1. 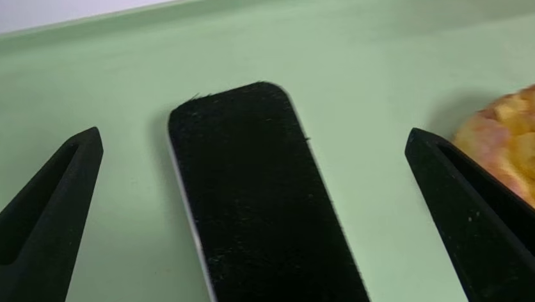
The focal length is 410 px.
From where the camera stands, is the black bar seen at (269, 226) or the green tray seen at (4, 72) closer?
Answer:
The black bar sits closer.
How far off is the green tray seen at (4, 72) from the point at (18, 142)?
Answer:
Best guess: 4.1 cm.
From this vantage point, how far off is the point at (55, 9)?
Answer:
The depth is 22.3 cm.
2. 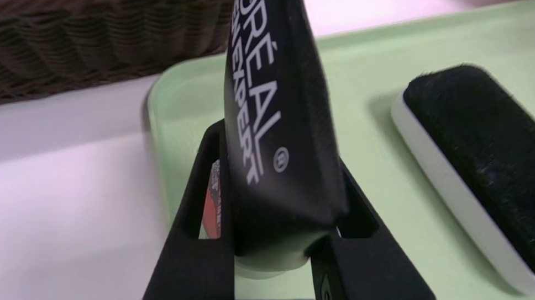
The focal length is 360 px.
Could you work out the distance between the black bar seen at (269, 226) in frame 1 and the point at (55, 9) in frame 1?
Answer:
Approximately 17.5 cm.
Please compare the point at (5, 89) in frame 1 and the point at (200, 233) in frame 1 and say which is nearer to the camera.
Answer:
The point at (200, 233) in frame 1 is the nearer one.
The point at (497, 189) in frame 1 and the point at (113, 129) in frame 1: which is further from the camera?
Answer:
The point at (113, 129) in frame 1.
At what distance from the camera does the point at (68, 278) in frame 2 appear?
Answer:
About 17.9 cm.
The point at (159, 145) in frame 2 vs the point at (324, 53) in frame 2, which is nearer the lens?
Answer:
Closer: the point at (159, 145) in frame 2
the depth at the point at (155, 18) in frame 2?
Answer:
It's about 19.1 cm away.
